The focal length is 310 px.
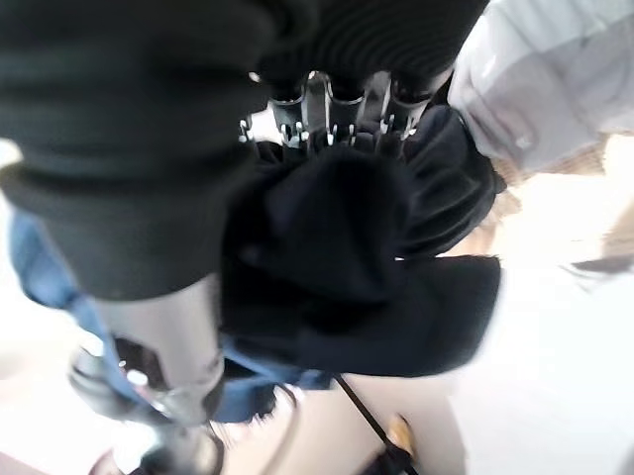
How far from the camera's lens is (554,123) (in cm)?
19.0

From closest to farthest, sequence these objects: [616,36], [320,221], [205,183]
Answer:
[205,183] → [320,221] → [616,36]

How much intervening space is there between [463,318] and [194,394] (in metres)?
0.087

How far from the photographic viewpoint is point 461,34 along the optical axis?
0.071 metres

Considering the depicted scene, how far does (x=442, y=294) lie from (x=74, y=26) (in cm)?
10.9

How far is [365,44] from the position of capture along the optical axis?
0.226 ft

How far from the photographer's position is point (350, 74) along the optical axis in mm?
79

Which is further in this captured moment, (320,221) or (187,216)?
(320,221)

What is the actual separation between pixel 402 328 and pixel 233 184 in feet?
0.236

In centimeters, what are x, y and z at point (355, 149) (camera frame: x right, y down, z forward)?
(1.7, -3.4, 10.3)

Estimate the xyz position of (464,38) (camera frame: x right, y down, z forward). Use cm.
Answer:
(3.9, -5.1, 7.4)

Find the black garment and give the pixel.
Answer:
(347, 257)

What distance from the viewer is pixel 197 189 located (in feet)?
0.201

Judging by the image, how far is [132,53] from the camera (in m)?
0.042

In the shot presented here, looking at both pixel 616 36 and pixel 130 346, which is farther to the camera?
pixel 616 36

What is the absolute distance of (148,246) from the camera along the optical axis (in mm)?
65

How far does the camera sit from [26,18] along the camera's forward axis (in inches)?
1.55

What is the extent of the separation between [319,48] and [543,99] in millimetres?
187
